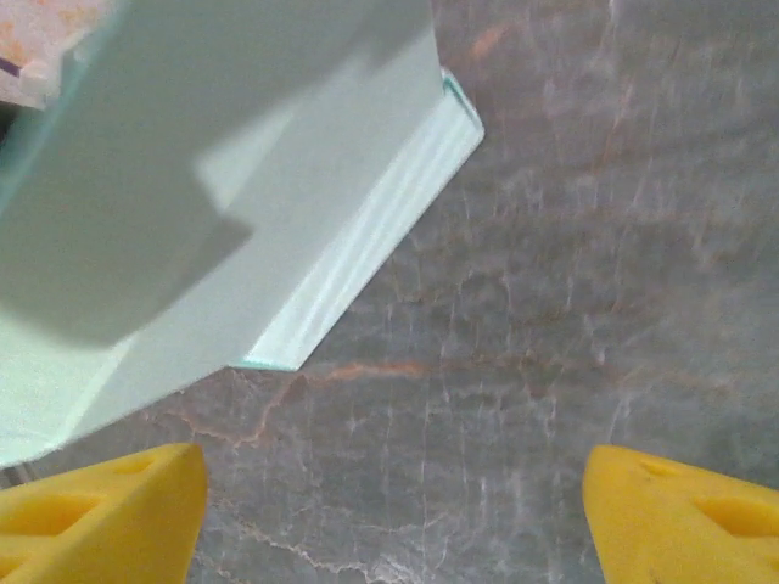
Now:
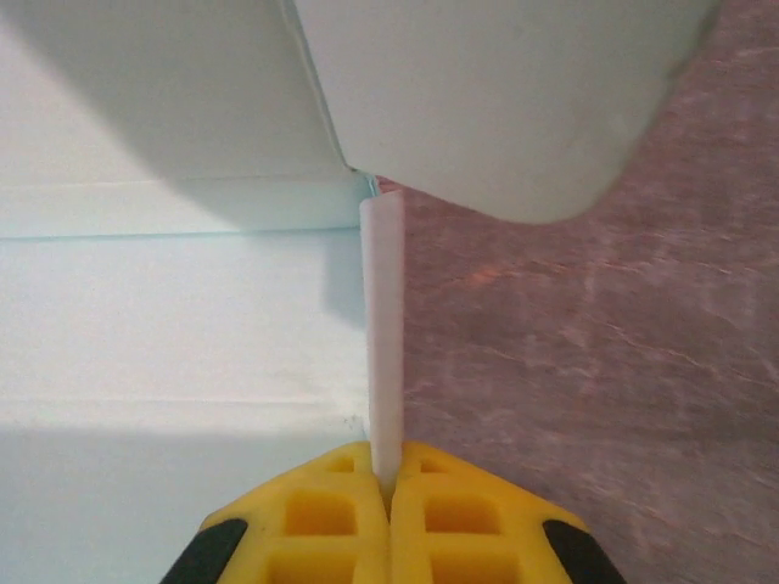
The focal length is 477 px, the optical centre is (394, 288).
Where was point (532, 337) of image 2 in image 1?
[549, 85]
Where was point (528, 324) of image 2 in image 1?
[543, 72]
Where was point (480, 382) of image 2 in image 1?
[496, 150]
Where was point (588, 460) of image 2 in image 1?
[630, 189]
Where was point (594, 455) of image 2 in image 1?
[637, 182]
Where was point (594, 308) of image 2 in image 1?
[620, 28]
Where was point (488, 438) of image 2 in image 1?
[513, 202]
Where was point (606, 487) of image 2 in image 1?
[655, 210]
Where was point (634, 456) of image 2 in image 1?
[686, 169]
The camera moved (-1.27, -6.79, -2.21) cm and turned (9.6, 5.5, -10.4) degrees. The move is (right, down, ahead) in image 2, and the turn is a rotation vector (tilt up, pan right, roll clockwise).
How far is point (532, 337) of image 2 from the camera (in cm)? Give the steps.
Match in image 1: (549, 85)
Lens distortion: small
With the camera's turn undone = (549, 85) rotated by (-9.6, -5.5, 10.4) degrees = (518, 202)
Parallax in y = 202 - 337 = -135 px
Pixels from centre = 202 - 288 = -86 px
Depth = (focal length * move down - pixels from centre * move ahead) / parallax = (477 * (-6.79) - (-86) * (-2.21)) / (-135) = (-3238.83 - 190.06) / (-135) = -3428.89 / (-135) = 25.4 cm
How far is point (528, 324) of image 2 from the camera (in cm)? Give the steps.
Match in image 1: (543, 72)
Lens distortion: small
With the camera's turn undone = (543, 72) rotated by (-9.6, -5.5, 10.4) degrees = (514, 190)
Parallax in y = 190 - 324 = -134 px
Pixels from centre = 190 - 288 = -98 px
Depth = (focal length * move down - pixels from centre * move ahead) / parallax = (477 * (-6.79) - (-98) * (-2.21)) / (-134) = (-3238.83 - 216.58) / (-134) = -3455.41 / (-134) = 25.8 cm
